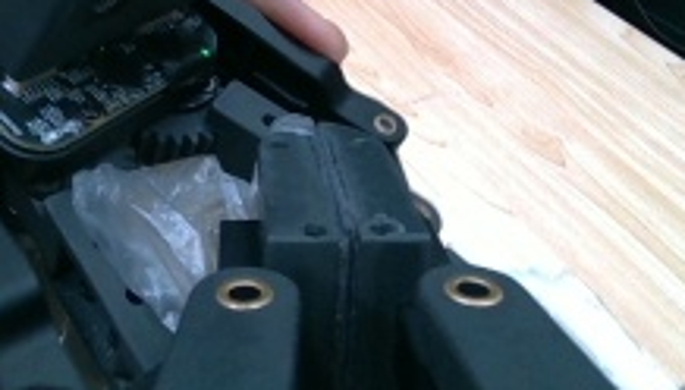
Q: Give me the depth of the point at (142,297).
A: I'd say 92mm.
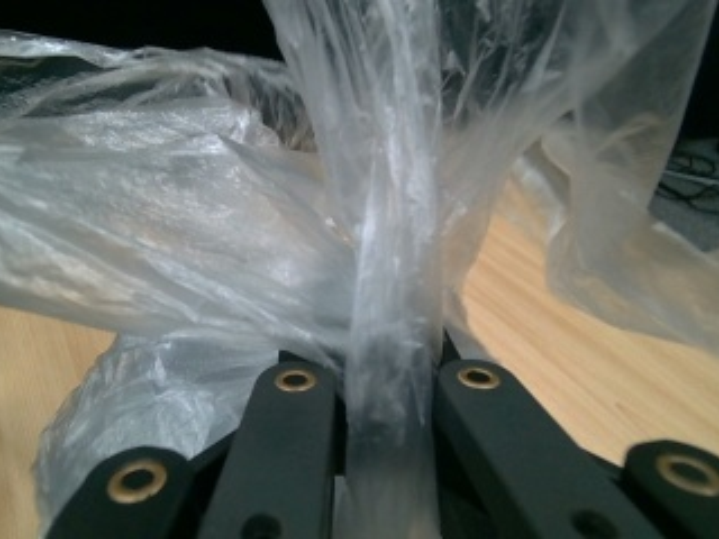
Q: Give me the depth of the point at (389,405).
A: I'd say 81mm.
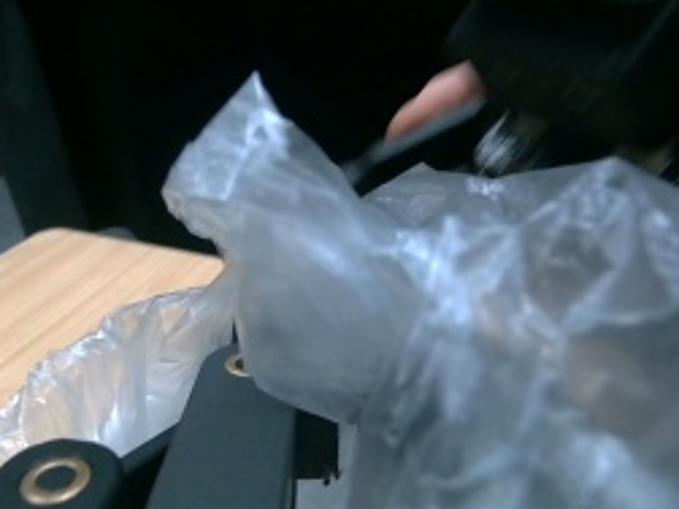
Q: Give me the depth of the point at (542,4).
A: I'd say 129mm.
